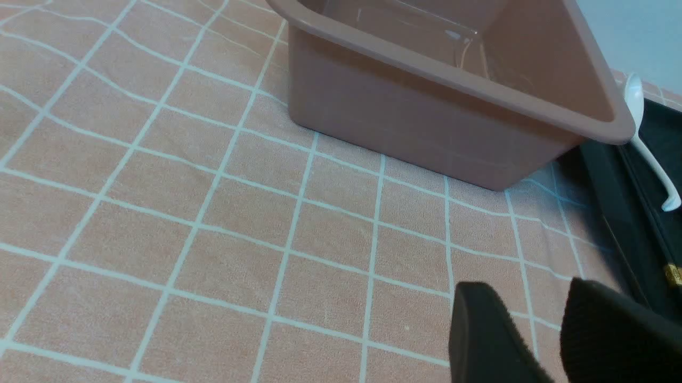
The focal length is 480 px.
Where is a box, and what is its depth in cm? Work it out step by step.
Location: (406, 122)
Endpoints: (289, 95), (622, 95)
Apparent size = 622 − 289 = 333 px
Actual size ≈ 20.7 cm
Depth = focal length × actual size / apparent size = 480 × 20.7 / 333 = 29.8 cm
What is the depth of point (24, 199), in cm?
22.0
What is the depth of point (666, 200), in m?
0.401
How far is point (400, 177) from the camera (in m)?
0.316
